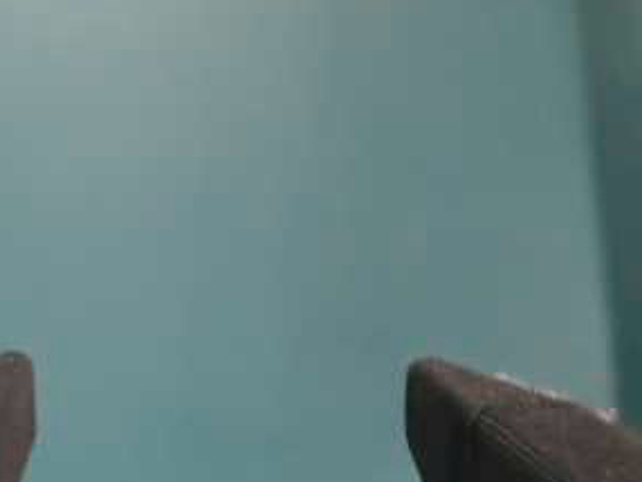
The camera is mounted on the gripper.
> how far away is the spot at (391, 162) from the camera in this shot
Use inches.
11.8 inches
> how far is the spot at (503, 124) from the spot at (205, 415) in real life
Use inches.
3.6 inches
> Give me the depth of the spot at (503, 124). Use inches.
12.1 inches
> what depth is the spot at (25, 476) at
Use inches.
10.3 inches
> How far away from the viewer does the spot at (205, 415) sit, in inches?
10.7 inches
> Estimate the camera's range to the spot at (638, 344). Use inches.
11.3 inches
